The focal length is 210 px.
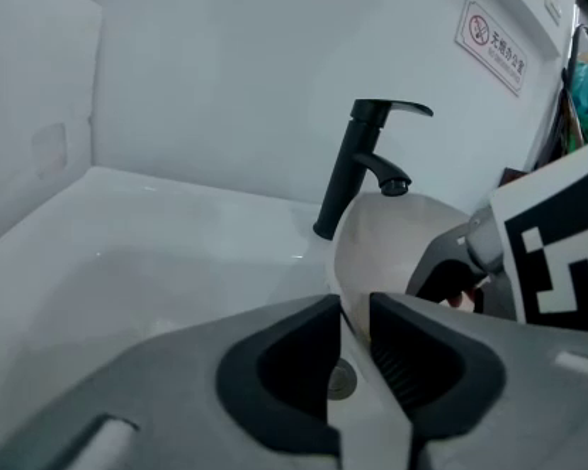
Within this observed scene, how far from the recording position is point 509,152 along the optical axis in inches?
13.09

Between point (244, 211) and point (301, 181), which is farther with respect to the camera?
point (301, 181)

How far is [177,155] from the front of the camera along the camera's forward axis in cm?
29.9

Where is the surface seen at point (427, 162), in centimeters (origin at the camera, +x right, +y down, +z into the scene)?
(24.9, -13.5, 33.6)

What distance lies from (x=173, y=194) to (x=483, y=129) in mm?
586

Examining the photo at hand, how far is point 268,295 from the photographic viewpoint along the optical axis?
220 millimetres

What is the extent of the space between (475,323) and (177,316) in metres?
0.218

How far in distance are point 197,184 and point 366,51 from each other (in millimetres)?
327

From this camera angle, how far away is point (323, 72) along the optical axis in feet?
0.827

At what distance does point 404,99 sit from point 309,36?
184mm

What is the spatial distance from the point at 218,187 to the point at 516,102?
67.2 centimetres

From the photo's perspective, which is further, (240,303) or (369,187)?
(369,187)

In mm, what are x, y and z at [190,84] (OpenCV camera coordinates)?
(-153, -193, 249)

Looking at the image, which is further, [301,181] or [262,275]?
[301,181]

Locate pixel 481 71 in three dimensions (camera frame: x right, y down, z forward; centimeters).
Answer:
(35.3, -31.9, 23.5)

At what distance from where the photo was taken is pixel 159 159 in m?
0.298

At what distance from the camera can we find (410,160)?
0.333 meters

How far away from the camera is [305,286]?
0.757ft

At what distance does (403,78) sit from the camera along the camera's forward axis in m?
0.255

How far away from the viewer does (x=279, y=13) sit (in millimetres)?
204

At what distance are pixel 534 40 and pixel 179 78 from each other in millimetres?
773
